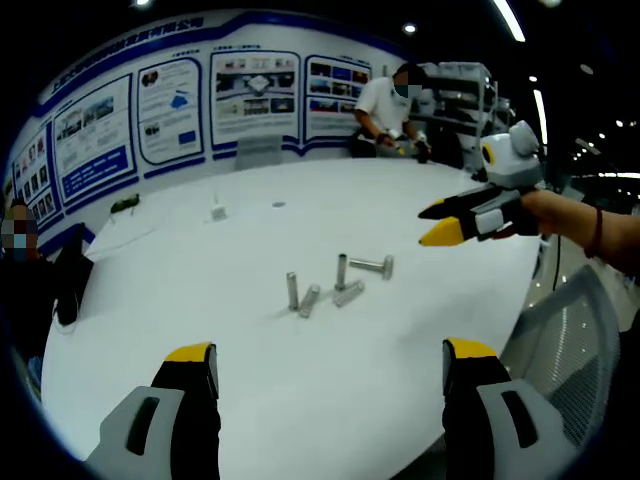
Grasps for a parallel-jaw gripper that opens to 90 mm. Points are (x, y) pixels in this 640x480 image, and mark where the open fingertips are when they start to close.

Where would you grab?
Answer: [[329, 274], [352, 272]]

